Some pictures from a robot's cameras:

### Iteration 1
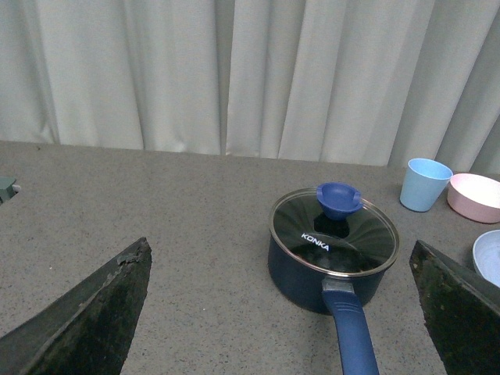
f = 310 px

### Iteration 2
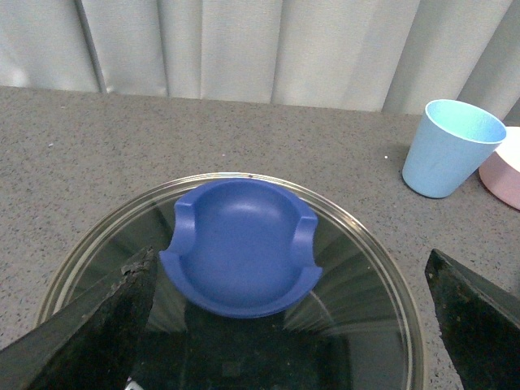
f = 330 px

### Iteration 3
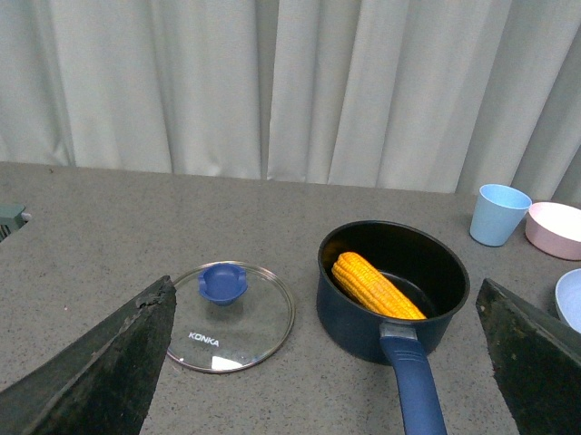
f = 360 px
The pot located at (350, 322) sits 376 mm from the camera.
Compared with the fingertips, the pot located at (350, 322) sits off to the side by 52 mm right.
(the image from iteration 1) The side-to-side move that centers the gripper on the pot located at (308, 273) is 58 mm right.
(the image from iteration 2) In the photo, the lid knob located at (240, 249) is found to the left of the gripper.
